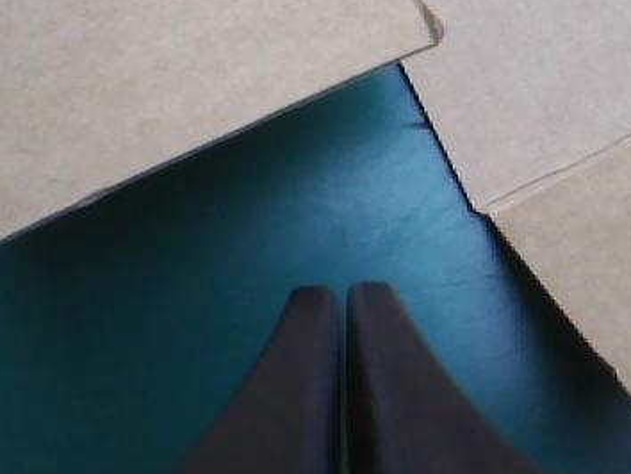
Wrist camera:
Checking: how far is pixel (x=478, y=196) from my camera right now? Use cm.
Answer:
20.3cm
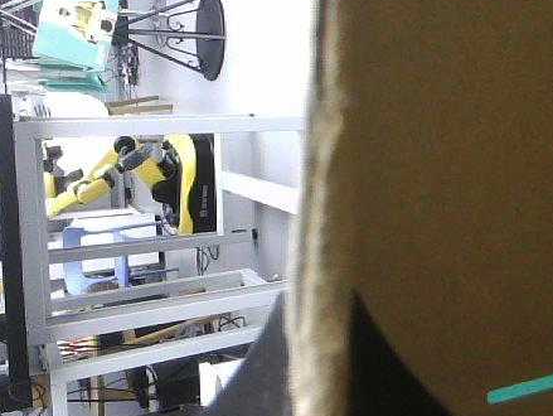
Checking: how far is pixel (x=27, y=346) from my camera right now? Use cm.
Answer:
188.3cm
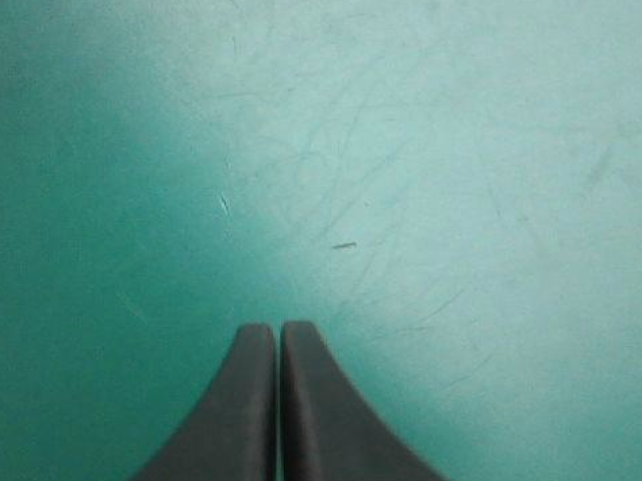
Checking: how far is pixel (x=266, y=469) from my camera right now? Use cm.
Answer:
8.7cm
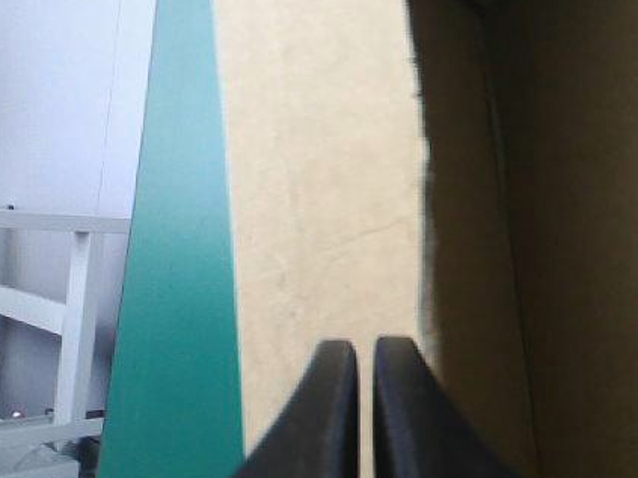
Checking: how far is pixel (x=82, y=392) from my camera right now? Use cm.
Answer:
234.5cm
